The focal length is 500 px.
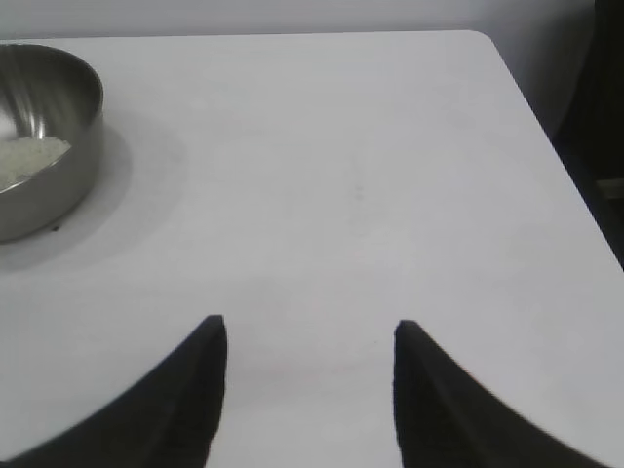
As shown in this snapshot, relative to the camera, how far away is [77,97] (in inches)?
17.74

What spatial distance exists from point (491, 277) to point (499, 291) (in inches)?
0.47

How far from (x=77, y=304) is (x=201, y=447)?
0.961 ft

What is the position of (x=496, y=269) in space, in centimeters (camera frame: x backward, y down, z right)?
(-37.0, 3.4, 13.4)

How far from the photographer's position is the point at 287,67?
0.540 metres

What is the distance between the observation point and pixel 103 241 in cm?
39.0

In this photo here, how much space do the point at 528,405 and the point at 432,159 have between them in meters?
0.225

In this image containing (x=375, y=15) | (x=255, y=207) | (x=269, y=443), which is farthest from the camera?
(x=375, y=15)

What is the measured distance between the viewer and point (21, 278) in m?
0.365

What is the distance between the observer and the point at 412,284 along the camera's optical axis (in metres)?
0.362

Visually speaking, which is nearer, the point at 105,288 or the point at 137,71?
the point at 105,288

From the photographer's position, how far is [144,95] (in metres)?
0.507

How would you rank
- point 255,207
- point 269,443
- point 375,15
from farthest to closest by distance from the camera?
point 375,15
point 255,207
point 269,443

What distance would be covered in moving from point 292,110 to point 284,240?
0.162m

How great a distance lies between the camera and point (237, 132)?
0.471 meters

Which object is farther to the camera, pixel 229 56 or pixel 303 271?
pixel 229 56

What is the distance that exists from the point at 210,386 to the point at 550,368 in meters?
0.275

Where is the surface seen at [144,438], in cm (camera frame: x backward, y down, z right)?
(-7.1, 3.0, -2.4)

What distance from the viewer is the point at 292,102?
0.501 m

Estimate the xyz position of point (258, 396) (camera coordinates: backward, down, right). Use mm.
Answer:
(-310, 107, -35)

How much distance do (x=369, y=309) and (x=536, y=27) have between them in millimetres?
443

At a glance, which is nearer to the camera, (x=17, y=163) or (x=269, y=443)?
(x=269, y=443)

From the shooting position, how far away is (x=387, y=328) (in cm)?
33.9
